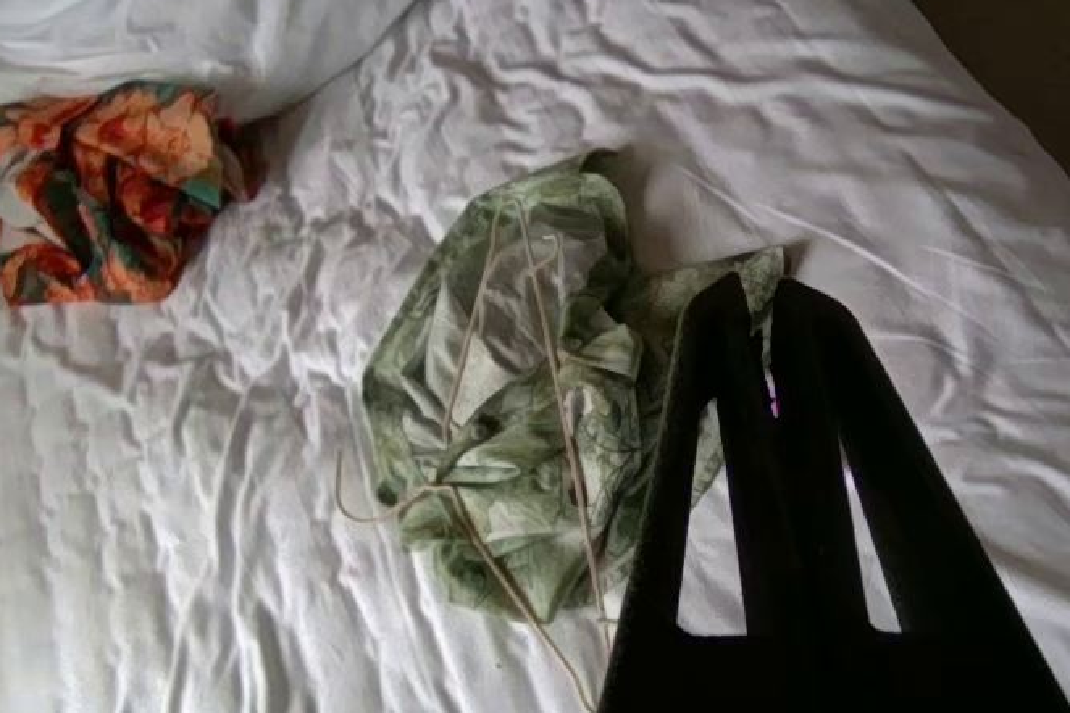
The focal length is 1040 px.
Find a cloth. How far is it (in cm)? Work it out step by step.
Position in the image: (91, 181)
Edges: (86, 97), (123, 302)
Apparent span = sqrt((123 - 86)^2 + (302 - 97)^2) = 208 px
Physical span: about 22.5 cm
Distance = focal length * physical span / apparent span = 1040 * 22.5 / 208 = 112.5 cm
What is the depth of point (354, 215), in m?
1.036
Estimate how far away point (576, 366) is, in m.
0.762
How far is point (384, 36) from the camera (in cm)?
111.1
